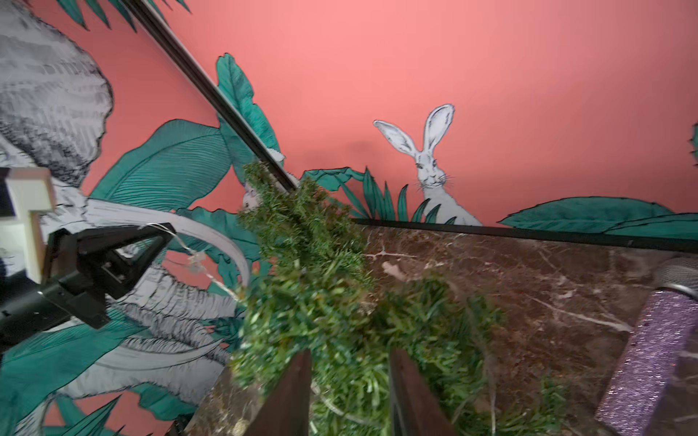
Prompt: How far do the fingertips need to slide left or right to match up with the purple sparkly strip? [inches]
Response: Right: 12.8 inches.

Prompt: Can you tell how far the purple sparkly strip is from the camera? [inches]
Response: 11.0 inches.

